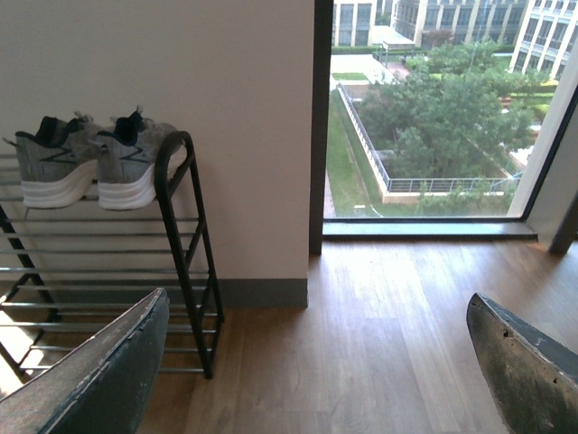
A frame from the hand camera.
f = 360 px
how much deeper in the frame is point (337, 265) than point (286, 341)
26.0 centimetres
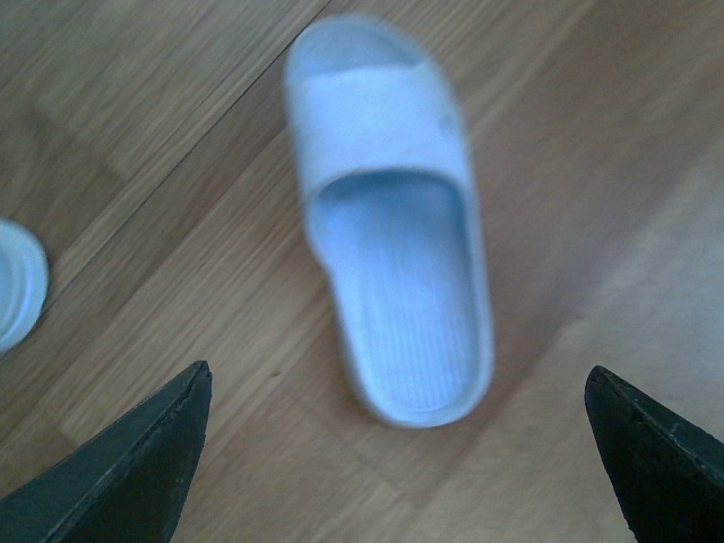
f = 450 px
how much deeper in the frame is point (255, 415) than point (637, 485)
16.9 centimetres
